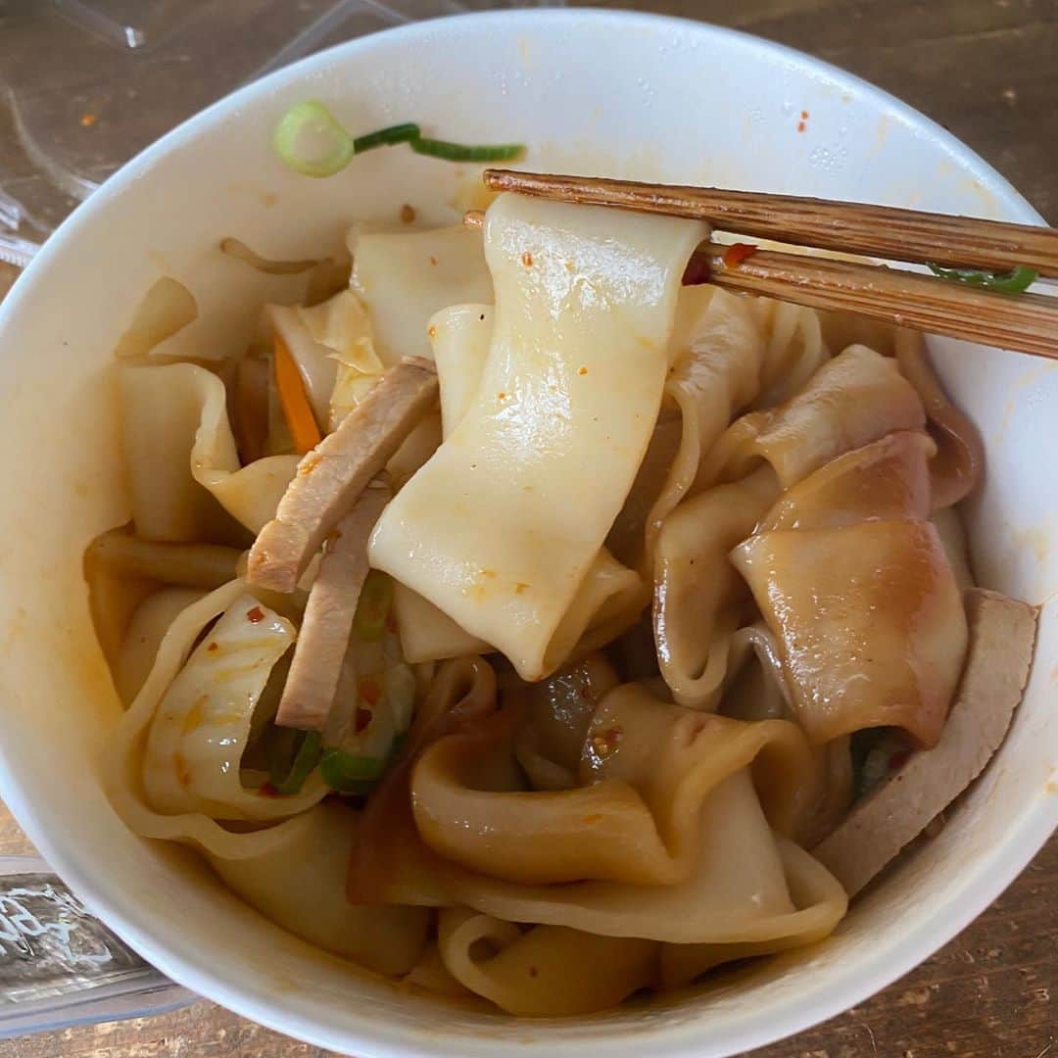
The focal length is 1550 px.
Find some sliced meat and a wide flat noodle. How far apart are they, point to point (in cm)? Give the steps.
Sliced meat: at (952, 749), depth ≈ 21.2 cm
Wide flat noodle: at (545, 424), depth ≈ 22.4 cm
Offset in the image plane ≈ 7.2 cm
Depth offset = 22.4 - 21.2 = 1.2 cm
Straight-line distance = sqrt(offset in the image plane^2 + depth offset^2) = sqrt(7.2^2 + 1.2^2) = 7.3 cm
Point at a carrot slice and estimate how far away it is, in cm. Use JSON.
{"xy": [294, 400], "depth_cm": 25.6}
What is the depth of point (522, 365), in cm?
22.6
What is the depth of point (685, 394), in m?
0.233
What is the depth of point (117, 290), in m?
0.244
